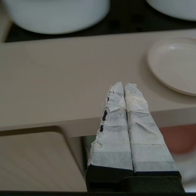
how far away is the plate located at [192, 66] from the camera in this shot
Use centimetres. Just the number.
40.8
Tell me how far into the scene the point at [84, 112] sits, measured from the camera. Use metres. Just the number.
0.349
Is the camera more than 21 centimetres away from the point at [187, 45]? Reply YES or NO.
YES
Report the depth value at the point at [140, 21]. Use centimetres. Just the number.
53.0
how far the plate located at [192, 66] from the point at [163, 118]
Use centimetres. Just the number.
15.6
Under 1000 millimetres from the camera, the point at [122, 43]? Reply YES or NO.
YES
